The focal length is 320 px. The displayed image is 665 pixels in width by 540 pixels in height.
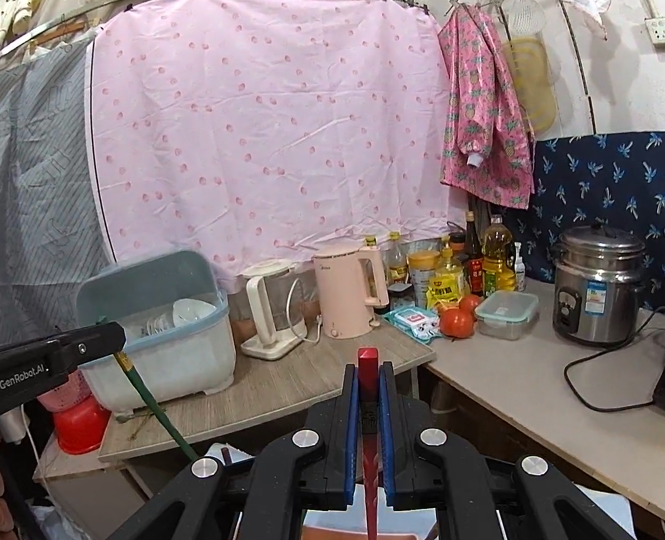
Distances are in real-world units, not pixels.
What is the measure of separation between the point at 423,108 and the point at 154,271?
100.3 centimetres

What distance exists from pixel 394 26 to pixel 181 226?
0.998 metres

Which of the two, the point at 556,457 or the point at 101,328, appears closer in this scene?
the point at 101,328

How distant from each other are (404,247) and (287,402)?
0.684 metres

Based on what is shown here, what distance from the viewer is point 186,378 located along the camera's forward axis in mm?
639

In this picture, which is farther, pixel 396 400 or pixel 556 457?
pixel 556 457

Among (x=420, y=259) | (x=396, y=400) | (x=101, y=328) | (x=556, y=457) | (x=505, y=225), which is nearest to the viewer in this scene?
(x=396, y=400)

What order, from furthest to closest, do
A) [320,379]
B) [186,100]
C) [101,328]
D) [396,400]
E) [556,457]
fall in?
[186,100] > [320,379] > [556,457] > [101,328] > [396,400]

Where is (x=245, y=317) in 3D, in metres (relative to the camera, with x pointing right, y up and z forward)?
(-0.261, -0.136, 0.940)

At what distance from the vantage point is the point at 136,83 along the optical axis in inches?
27.07

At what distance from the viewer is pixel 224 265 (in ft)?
2.828

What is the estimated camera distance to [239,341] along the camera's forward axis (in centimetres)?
90.9

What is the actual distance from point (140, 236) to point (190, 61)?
51.0 centimetres

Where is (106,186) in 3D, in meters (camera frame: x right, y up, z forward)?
(-0.634, 0.242, 0.729)

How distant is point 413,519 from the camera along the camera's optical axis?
33.9cm

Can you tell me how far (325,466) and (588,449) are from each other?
533 millimetres

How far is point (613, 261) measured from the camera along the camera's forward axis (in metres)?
0.514

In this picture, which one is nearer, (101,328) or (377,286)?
(101,328)

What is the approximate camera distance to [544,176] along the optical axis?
890 mm

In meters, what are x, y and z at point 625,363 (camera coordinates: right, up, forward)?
(0.646, -0.197, 0.483)

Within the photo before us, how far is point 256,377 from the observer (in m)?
0.736

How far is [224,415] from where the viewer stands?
60.1cm

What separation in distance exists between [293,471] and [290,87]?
0.999 m
